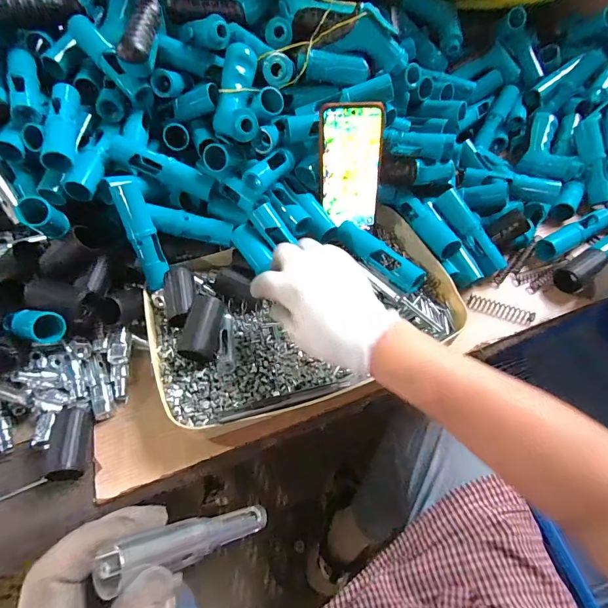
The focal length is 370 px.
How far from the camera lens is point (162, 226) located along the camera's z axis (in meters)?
0.429

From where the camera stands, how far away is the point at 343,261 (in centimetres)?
33.6

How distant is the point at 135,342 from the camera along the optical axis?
433mm

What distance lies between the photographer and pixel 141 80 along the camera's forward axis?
42.9 cm

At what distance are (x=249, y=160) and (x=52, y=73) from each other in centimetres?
26.7

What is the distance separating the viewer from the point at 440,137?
447 mm

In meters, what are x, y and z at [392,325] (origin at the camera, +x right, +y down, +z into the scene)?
(0.072, 0.018, 0.300)

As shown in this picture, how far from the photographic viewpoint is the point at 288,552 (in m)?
0.774

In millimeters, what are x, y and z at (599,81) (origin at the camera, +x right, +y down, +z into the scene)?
(457, -344, 569)

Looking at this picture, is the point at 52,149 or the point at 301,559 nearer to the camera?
the point at 52,149

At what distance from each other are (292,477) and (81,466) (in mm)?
604

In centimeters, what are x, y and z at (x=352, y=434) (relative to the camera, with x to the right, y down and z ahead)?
(11.3, 30.2, 85.0)

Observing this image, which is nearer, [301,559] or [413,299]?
[413,299]

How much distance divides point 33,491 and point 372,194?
1.603ft

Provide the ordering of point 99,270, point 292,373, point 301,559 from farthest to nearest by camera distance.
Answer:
point 301,559 → point 99,270 → point 292,373

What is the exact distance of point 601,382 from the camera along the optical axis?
0.685 metres

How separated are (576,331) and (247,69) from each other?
0.714 meters

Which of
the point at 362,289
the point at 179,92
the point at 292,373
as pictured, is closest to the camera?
the point at 362,289

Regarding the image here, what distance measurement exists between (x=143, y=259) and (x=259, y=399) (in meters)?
0.211

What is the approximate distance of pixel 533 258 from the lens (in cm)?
49.0

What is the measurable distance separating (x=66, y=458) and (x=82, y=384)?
75 mm

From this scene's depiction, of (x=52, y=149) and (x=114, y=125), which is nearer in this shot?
(x=52, y=149)

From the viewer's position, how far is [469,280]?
45.2cm
